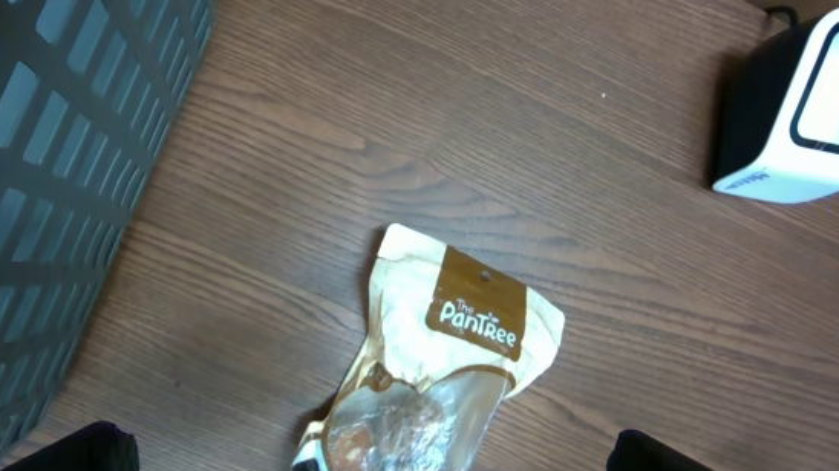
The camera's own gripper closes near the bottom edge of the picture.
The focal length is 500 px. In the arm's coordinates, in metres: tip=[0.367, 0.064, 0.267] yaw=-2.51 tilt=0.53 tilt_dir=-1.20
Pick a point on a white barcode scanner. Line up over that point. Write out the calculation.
White barcode scanner: at (786, 155)
Going straight down, the gripper lands at: (310, 341)
Offset right in the picture ≈ 0.335 m
Offset up in the picture ≈ 0.140 m
Picture right, in the arm's axes = (cos(yaw), sin(yaw)) = (cos(-2.51), sin(-2.51)) = (-0.807, -0.590)
Picture up, in the arm's axes = (-sin(yaw), cos(yaw)) = (0.590, -0.807)
Move = offset right × picture right + offset up × picture up = 0.335 × (-0.807, -0.590) + 0.140 × (0.590, -0.807) = (-0.188, -0.311) m
Target = tip + move = (0.367, 0.064) + (-0.188, -0.311) = (0.179, -0.247) m
Length of the move = √((-0.188)² + (-0.311)²) = 0.363 m
Lined up before moving (within 0.02 m)? 0.363 ≥ 0.02, so no
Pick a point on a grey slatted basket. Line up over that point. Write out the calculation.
Grey slatted basket: at (31, 94)
Going straight down, the gripper lands at: (310, 341)
Offset right in the picture ≈ -0.101 m
Offset up in the picture ≈ 0.096 m
Picture right, in the arm's axes = (cos(yaw), sin(yaw)) = (cos(-2.51), sin(-2.51)) = (-0.807, -0.590)
Picture up, in the arm's axes = (-sin(yaw), cos(yaw)) = (0.590, -0.807)
Move = offset right × picture right + offset up × picture up = -0.101 × (-0.807, -0.590) + 0.096 × (0.590, -0.807) = (0.138, -0.018) m
Target = tip + move = (0.367, 0.064) + (0.138, -0.018) = (0.505, 0.046) m
Length of the move = √(0.138² + (-0.018)²) = 0.139 m
Lined up before moving (within 0.02 m)? 0.139 ≥ 0.02, so no
